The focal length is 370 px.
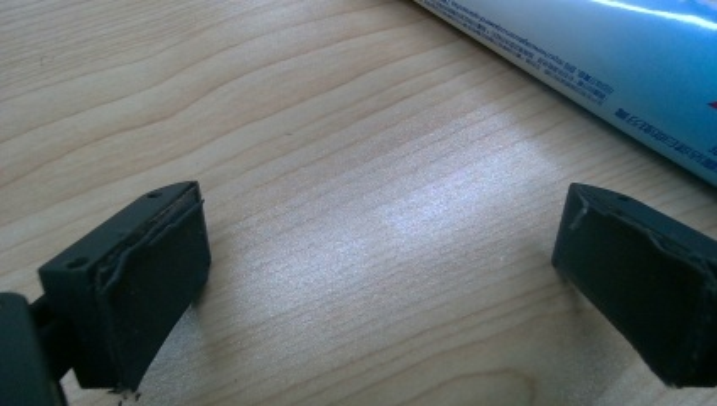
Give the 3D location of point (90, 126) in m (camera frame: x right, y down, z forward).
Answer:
(-0.085, -0.025, 0.115)

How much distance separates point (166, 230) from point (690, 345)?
3.58 inches

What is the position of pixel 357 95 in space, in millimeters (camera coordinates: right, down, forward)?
(0, -36, 123)

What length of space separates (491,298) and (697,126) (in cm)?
7.0

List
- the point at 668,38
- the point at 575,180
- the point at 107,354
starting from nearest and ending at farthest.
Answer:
1. the point at 107,354
2. the point at 668,38
3. the point at 575,180

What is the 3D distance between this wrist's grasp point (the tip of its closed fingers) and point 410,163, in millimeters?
16

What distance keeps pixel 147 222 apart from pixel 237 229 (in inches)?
1.41

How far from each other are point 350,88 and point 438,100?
1.17 inches

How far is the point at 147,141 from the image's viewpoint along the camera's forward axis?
0.114 m

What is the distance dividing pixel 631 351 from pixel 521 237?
39 mm

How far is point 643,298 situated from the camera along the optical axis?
6.0 cm

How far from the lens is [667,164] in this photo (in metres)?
0.116

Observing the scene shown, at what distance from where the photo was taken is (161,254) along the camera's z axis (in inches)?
2.79

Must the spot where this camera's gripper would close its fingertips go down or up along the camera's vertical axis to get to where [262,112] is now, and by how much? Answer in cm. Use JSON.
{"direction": "up", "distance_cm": 3.1}

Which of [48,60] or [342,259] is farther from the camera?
[48,60]

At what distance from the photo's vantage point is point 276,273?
0.100 metres

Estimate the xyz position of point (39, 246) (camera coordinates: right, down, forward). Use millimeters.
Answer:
(-89, 12, 101)

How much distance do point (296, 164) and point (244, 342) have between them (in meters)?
0.052

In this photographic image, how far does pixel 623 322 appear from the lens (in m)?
0.065

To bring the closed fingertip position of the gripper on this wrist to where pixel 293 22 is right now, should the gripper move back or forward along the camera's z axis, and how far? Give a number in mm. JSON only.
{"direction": "forward", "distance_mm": 22}

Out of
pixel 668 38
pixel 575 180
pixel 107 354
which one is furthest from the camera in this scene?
pixel 575 180

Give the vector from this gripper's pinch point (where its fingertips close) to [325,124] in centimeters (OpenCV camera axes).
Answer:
(-2.0, -2.7, 0.7)

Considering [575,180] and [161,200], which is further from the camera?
[575,180]

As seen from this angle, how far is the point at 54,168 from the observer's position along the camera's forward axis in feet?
0.360

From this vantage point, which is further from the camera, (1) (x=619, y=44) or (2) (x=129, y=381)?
(1) (x=619, y=44)

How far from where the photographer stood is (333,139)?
0.381ft

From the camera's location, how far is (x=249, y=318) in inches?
3.77
